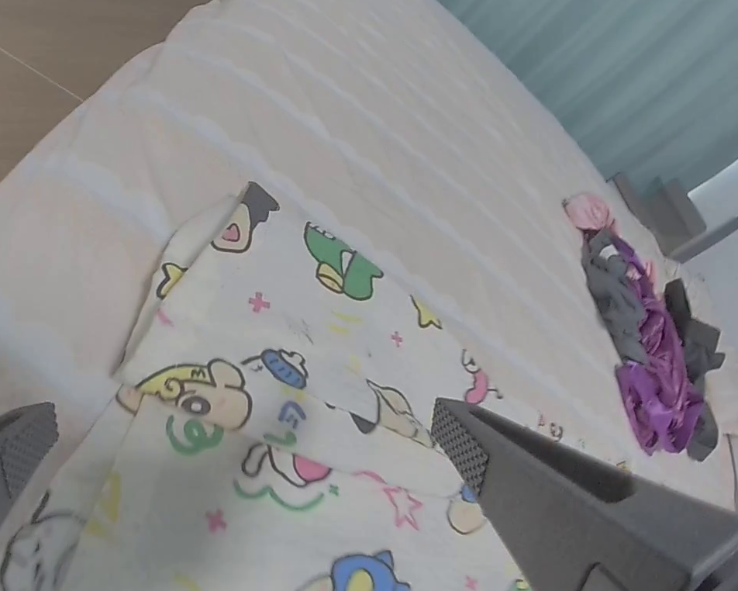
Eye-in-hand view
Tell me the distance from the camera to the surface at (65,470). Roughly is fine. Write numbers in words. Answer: ten centimetres
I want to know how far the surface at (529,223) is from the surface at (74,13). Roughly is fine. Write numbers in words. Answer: one hundred three centimetres
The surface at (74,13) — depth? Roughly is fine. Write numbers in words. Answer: sixty-one centimetres
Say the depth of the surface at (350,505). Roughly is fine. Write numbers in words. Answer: seventeen centimetres
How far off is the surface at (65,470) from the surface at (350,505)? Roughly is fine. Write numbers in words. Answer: eleven centimetres
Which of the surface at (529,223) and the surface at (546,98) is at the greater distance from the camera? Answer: the surface at (546,98)
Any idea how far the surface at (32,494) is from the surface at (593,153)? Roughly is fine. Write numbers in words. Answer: two hundred fifteen centimetres
